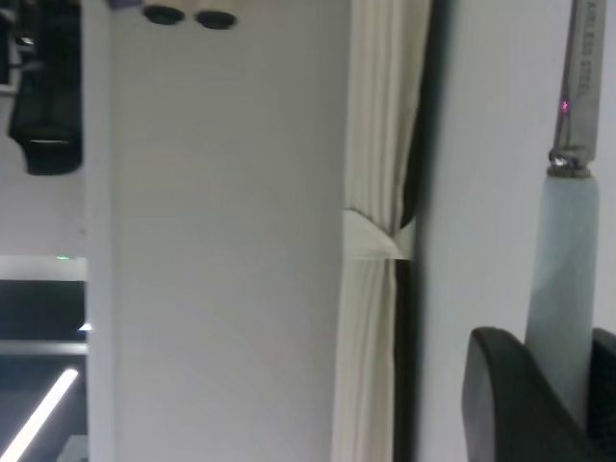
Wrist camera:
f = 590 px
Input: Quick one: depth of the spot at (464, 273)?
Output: Roughly 33.9 inches from the viewpoint.
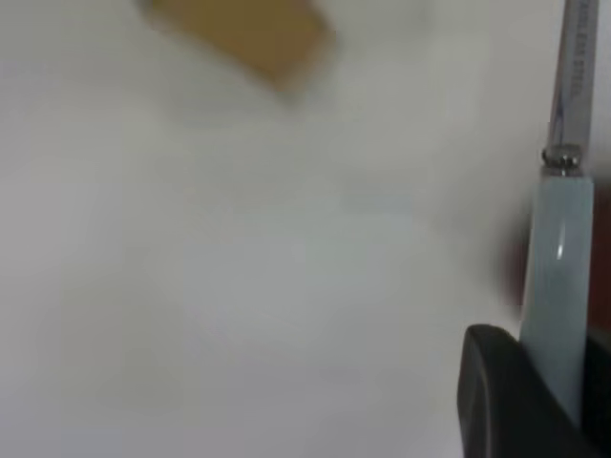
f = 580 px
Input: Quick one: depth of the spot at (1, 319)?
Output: Roughly 10.3 inches from the viewpoint.
